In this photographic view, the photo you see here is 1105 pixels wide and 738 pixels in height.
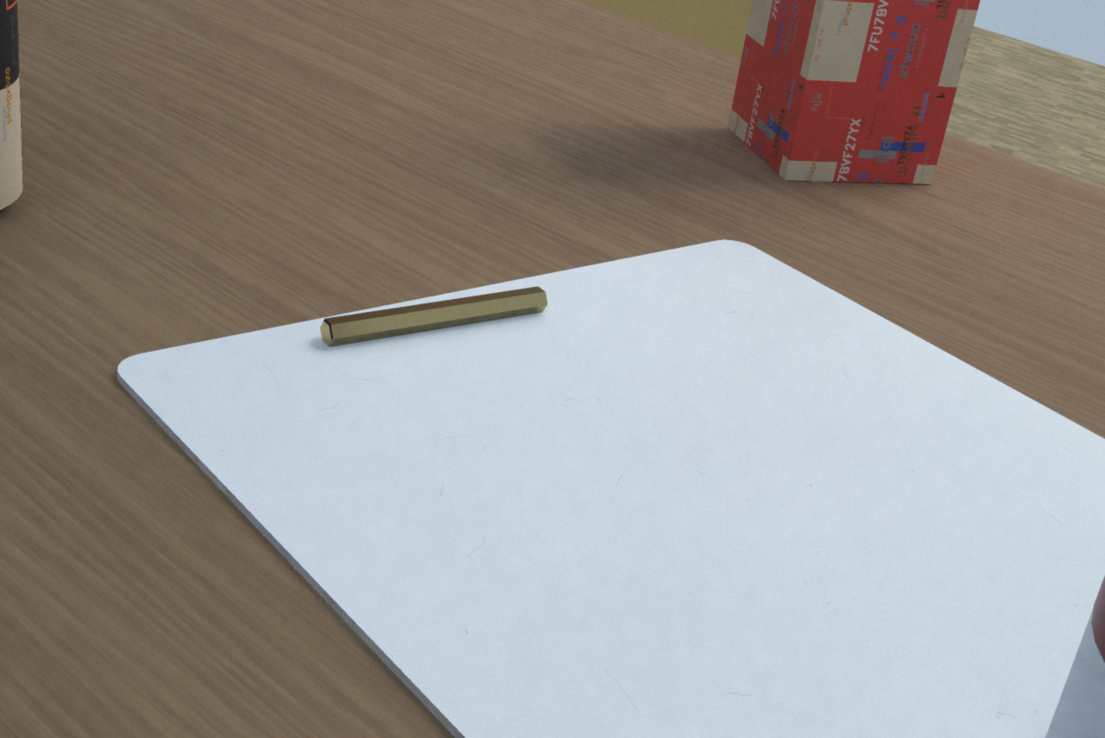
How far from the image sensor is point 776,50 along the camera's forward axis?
65.7cm

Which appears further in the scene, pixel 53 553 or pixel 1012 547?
pixel 1012 547

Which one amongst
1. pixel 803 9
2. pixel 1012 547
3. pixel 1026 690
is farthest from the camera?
pixel 803 9

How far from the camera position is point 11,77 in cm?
49.0

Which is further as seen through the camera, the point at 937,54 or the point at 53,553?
the point at 937,54

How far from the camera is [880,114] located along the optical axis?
2.126ft

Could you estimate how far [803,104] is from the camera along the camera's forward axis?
63.5 cm

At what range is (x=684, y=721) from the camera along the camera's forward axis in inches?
12.72

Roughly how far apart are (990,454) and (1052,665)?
0.335ft

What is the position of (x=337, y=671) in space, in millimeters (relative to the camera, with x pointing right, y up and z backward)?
(-47, -66, -326)

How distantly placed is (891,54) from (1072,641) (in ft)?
1.095

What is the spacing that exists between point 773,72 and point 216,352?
31.9 centimetres

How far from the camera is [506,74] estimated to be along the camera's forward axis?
0.737 metres

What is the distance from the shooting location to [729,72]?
79.6 cm

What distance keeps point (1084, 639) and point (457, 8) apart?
1.998 feet

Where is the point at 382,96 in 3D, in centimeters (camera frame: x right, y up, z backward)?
(-7.7, 12.4, -68.1)

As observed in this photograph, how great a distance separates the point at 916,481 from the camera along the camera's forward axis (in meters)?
0.429

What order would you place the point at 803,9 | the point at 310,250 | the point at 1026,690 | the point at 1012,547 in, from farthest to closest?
the point at 803,9 > the point at 310,250 > the point at 1012,547 > the point at 1026,690

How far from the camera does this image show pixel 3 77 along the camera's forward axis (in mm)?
484

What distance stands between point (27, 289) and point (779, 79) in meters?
0.339

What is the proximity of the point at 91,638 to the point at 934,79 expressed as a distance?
0.455 meters

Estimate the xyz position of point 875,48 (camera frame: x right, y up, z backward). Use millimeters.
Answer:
(136, 135, -632)
